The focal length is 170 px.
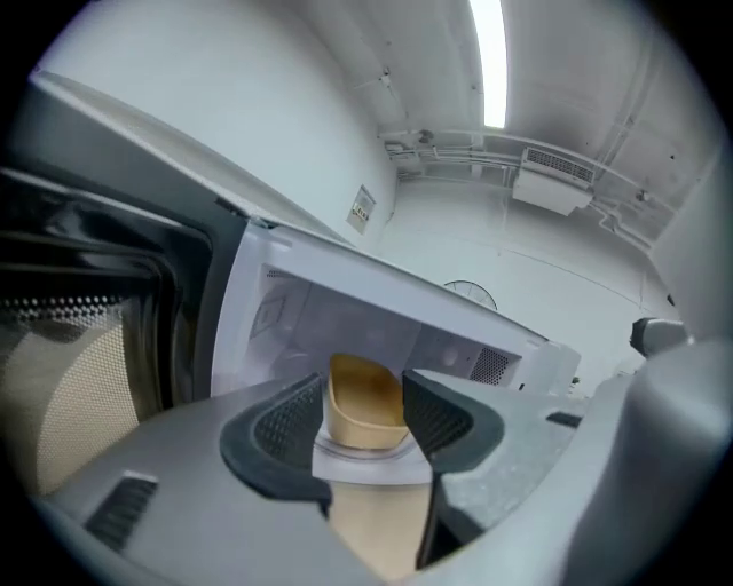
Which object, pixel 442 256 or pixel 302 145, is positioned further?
pixel 442 256

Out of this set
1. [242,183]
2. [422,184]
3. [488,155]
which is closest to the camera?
[242,183]

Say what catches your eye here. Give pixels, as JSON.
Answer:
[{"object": "container", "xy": [367, 408]}]

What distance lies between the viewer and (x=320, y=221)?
1.881 meters

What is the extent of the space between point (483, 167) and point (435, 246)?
164.6 cm

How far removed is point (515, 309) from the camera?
1.883 meters

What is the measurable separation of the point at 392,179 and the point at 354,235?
1331 millimetres

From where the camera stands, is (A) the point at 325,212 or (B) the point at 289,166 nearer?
(B) the point at 289,166

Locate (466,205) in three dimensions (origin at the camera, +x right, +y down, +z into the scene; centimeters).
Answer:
(162.0, -134.1, 236.7)

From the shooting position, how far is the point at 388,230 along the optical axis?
2.957 meters

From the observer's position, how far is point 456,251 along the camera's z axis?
2380 mm

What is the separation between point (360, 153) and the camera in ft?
6.256

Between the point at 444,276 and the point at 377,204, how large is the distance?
155.1cm

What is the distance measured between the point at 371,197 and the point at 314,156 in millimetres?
1167

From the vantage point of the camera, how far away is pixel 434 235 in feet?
8.426

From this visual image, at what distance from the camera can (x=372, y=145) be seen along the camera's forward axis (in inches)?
79.33

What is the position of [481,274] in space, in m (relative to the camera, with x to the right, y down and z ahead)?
(1.646, -0.214, 2.169)

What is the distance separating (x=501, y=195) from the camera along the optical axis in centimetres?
210.3
